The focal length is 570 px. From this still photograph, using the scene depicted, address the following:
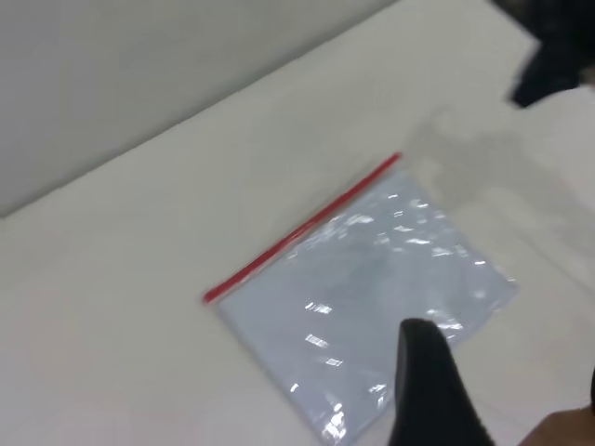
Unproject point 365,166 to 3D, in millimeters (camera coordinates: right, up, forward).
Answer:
(86, 88, 790)

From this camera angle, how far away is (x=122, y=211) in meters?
0.72

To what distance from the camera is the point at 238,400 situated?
63.6 cm

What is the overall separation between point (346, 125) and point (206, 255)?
0.923 ft

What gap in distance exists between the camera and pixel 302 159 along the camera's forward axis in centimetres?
78.3

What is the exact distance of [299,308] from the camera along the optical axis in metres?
0.69

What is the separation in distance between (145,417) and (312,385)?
18.5 cm

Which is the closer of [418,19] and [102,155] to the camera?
[102,155]

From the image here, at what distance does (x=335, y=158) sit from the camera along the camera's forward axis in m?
0.79

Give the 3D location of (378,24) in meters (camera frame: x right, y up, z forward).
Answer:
(0.120, 0.329, 0.918)

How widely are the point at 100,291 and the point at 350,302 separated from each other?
29.5 cm

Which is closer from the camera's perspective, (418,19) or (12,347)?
(12,347)

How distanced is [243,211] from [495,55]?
49.0 cm

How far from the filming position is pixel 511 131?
841 mm

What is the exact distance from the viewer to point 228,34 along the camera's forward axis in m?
0.71

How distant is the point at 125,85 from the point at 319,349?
1.252ft

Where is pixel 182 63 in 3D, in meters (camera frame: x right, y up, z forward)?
(-0.148, 0.204, 0.701)

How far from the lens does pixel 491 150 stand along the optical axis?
32.31 inches

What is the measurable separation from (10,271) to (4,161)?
0.13 meters

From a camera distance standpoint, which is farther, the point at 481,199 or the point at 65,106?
the point at 481,199

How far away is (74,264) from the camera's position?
26.91 inches
